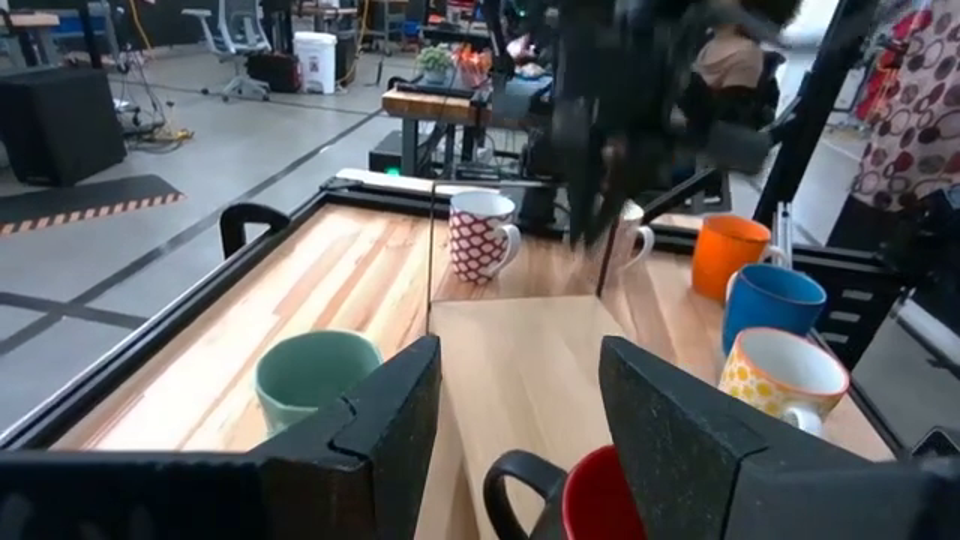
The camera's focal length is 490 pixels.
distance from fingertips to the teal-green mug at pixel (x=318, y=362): 31.7 centimetres
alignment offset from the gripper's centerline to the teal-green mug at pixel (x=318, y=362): 14.3 centimetres left; 14.4 centimetres down
